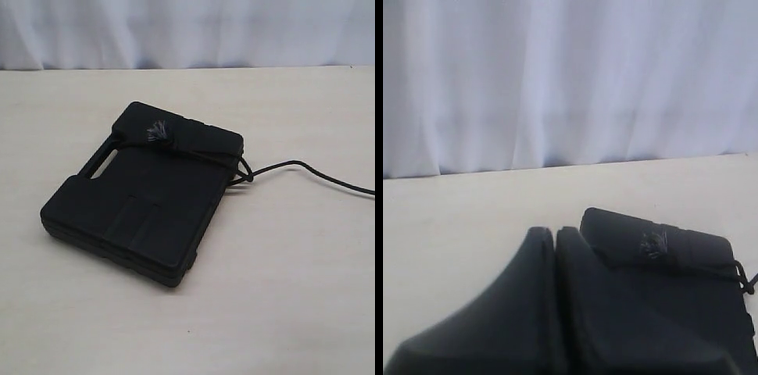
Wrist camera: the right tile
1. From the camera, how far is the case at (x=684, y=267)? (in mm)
501 mm
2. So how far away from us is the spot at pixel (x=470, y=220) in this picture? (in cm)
61.5 cm
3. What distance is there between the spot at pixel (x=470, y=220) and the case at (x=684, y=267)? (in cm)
32.9 cm
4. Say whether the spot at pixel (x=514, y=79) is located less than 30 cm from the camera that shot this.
no
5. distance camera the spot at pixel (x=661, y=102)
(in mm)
754 mm
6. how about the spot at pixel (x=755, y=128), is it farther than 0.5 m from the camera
yes
